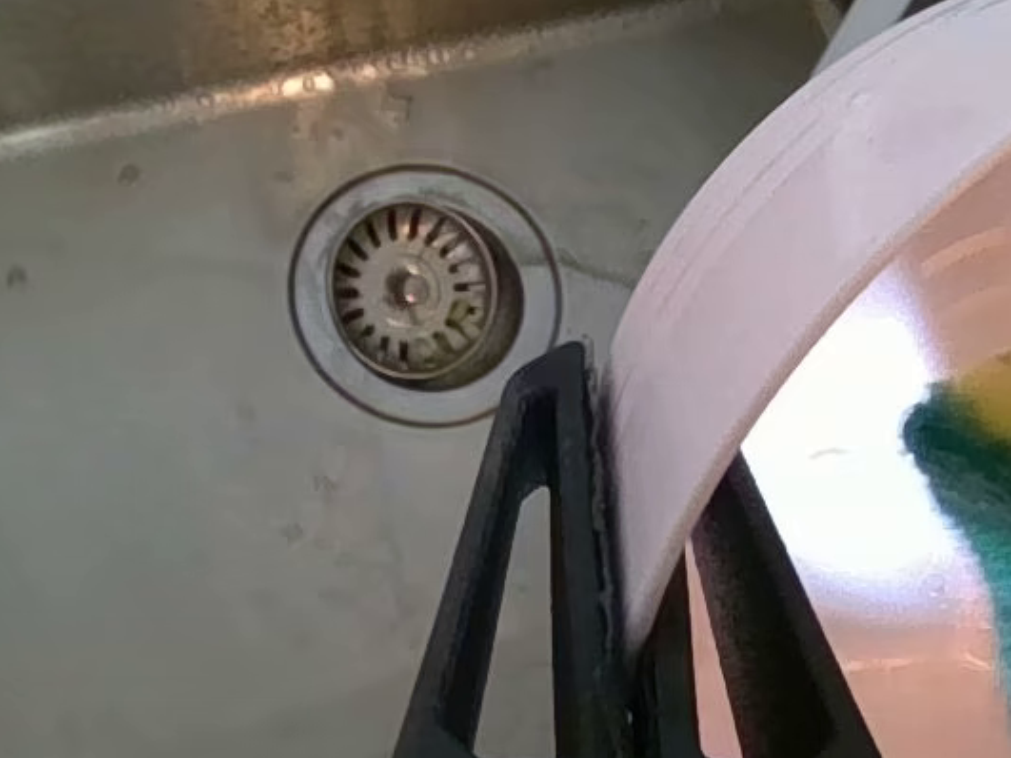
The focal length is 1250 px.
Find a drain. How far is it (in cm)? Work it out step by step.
Pixel: (423, 261)
Edges: (334, 385), (505, 198)
Span in pixels = sqrt((505 - 334)^2 + (385 - 198)^2) = 253 px
Actual span ≈ 11.5 cm
Depth = focal length * actual span / span in pixels = 1250 * 11.5 / 253 = 56.8 cm
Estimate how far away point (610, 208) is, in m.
0.565
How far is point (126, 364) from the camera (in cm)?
50.4
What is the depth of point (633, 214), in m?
0.565
